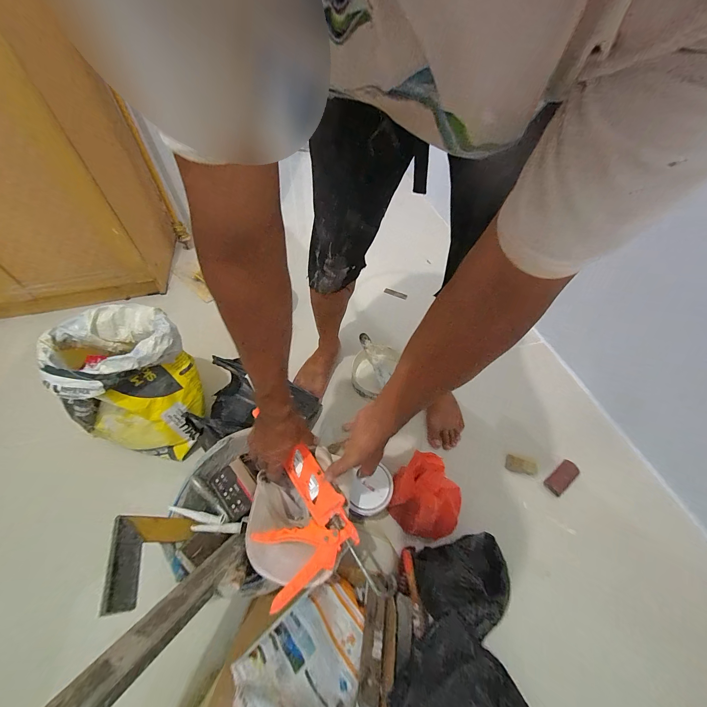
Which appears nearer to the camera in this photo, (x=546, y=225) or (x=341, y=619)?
(x=546, y=225)

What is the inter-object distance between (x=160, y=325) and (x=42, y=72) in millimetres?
920

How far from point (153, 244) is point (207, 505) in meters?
1.16

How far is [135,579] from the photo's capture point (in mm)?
429

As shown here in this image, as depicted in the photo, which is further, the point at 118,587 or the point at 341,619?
the point at 341,619

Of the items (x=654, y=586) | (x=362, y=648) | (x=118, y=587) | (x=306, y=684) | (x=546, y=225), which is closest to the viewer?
(x=546, y=225)

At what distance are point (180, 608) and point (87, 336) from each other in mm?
608

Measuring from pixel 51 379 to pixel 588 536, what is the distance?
49.42 inches

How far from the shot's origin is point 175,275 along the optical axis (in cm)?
130.4

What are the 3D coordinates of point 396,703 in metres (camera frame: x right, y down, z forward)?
(0.065, 0.530, 0.450)

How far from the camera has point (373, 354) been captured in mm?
958

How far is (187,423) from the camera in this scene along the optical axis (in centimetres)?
73.5

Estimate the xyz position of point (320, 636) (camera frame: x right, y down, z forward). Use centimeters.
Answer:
(-5.7, 48.9, 51.5)

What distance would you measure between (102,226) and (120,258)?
0.12 metres

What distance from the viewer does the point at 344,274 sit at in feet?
2.29

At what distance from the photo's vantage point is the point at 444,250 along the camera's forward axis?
1.26m

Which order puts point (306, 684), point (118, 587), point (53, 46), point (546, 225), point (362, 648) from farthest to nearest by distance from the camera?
point (53, 46) > point (362, 648) > point (306, 684) > point (118, 587) > point (546, 225)

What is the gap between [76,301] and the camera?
1.02 meters

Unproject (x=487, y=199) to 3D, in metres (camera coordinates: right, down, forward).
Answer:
(0.242, -0.277, 0.536)

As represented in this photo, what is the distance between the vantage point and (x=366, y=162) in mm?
499

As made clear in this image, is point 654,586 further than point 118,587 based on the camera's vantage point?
Yes

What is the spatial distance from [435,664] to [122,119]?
1.92 m

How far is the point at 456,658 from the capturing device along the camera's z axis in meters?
0.49
